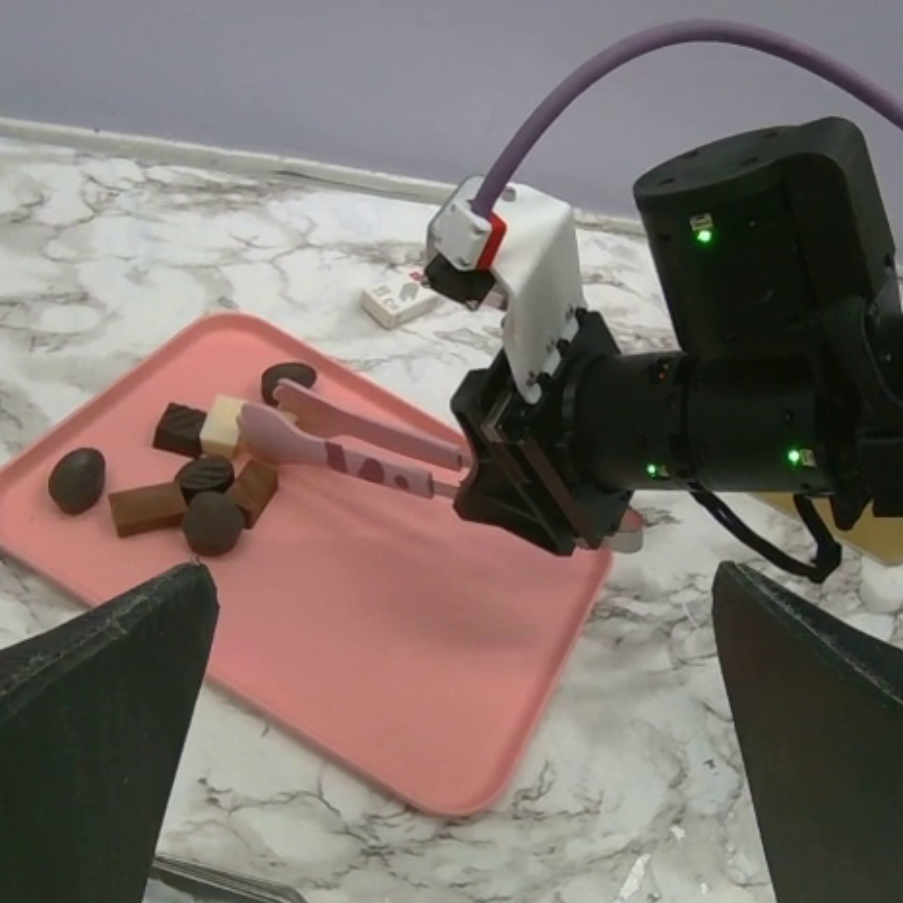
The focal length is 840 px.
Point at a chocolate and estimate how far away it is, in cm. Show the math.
Location: (80, 469)
Endpoints: (77, 448), (77, 514)
Size in pixels = 514 - 448 = 66 px
True size ≈ 3.4 cm
Distance = focal length × true size / size in pixels = 840 × 3.4 / 66 = 43.3 cm
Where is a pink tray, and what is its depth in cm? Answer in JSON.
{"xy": [400, 615], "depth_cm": 46.3}
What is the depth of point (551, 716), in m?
0.454
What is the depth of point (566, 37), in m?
0.669
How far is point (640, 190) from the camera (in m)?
0.271
